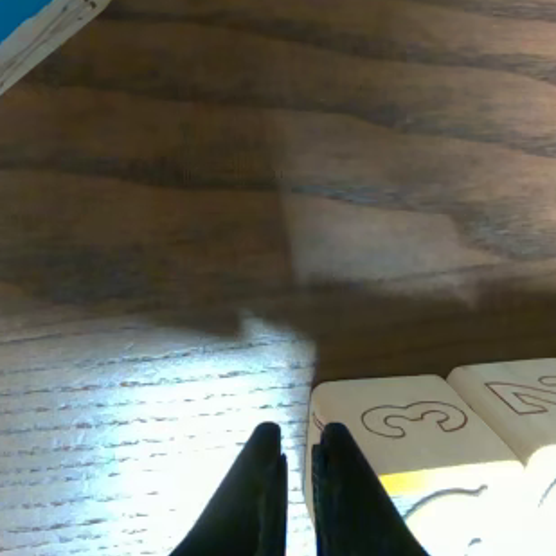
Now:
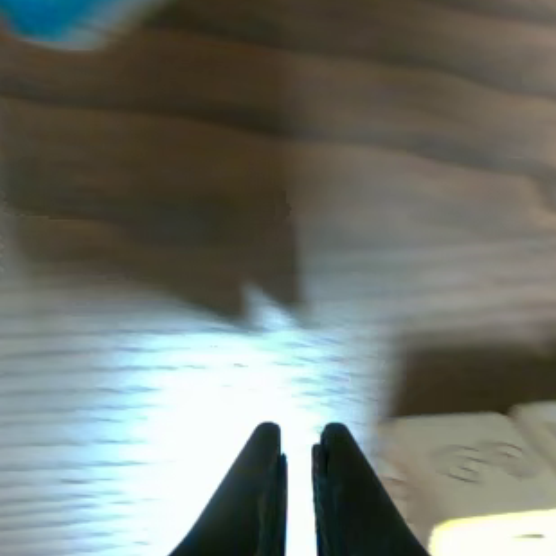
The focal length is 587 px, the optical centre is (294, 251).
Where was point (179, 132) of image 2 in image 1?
[85, 187]
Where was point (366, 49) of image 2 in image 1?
[271, 98]
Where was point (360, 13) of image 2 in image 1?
[263, 63]
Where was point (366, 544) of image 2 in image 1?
on the gripper
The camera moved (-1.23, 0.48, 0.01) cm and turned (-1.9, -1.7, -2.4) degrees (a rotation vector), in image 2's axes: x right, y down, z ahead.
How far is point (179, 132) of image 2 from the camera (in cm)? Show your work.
Match in image 1: (85, 187)
Lens distortion: small
Corrected for the turn = (85, 187) rotated by (1.9, 1.7, 2.4) degrees = (107, 160)
Parallax in x = 107 - 179 = -72 px
Pixels from centre = 107 - 294 = -187 px
Depth = (focal length * move right - pixels from centre * move ahead) / parallax = (587 * (-1.23) - (-187) * 0.01) / (-72) = (-722.01 - (-1.87)) / (-72) = -720.14 / (-72) = 10.0 cm
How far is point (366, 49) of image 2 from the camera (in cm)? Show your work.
Match in image 1: (271, 98)
Lens distortion: small
Corrected for the turn = (271, 98) rotated by (1.9, 1.7, 2.4) degrees = (295, 77)
Parallax in x = 295 - 366 = -71 px
Pixels from centre = 295 - 294 = 1 px
Depth = (focal length * move right - pixels from centre * move ahead) / parallax = (587 * (-1.23) - 1 * 0.01) / (-71) = (-722.01 - 0.01) / (-71) = -722.02 / (-71) = 10.2 cm
